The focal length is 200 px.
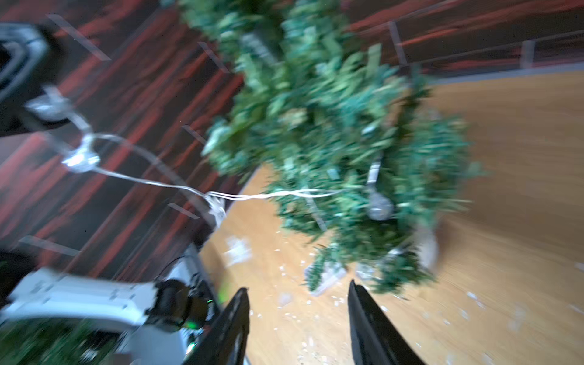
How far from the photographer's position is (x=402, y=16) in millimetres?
453

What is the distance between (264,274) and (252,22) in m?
0.486

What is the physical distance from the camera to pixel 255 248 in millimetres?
564

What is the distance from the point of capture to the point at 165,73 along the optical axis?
62.7 cm

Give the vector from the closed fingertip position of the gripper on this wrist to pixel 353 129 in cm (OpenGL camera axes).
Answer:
(3.1, 7.7, -1.6)

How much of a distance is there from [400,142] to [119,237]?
2.716 feet

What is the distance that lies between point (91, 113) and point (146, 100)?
0.133 meters

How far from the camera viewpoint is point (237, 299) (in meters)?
0.083

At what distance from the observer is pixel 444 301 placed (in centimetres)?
28.1

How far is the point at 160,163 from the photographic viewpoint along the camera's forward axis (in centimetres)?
67.0

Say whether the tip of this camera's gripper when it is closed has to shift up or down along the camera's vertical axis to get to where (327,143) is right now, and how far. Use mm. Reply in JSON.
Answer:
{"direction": "up", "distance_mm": 72}

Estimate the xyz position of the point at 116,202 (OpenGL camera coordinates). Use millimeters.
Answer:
(-546, -61, -620)

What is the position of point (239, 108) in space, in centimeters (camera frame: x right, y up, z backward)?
(-2.9, 3.5, -10.5)

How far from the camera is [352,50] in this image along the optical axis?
0.105 metres

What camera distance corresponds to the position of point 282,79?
0.357 feet

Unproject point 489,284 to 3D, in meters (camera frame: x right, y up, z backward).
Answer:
(0.252, -0.126, -0.265)

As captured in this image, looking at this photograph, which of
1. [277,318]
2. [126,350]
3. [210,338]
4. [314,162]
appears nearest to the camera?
[210,338]

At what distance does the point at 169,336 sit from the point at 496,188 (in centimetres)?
81.0

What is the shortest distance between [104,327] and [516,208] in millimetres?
1053

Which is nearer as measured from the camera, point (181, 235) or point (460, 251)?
point (460, 251)

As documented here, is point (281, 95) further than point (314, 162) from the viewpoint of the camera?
No

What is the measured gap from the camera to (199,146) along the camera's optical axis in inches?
28.84

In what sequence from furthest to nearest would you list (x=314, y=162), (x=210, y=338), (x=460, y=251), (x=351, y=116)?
(x=460, y=251), (x=314, y=162), (x=351, y=116), (x=210, y=338)

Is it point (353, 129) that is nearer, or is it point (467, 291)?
point (353, 129)

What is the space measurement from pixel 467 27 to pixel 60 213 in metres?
1.056

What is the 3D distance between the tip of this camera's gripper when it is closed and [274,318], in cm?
39.0

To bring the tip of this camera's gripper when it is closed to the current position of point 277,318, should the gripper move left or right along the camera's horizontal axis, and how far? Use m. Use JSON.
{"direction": "left", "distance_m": 0.038}
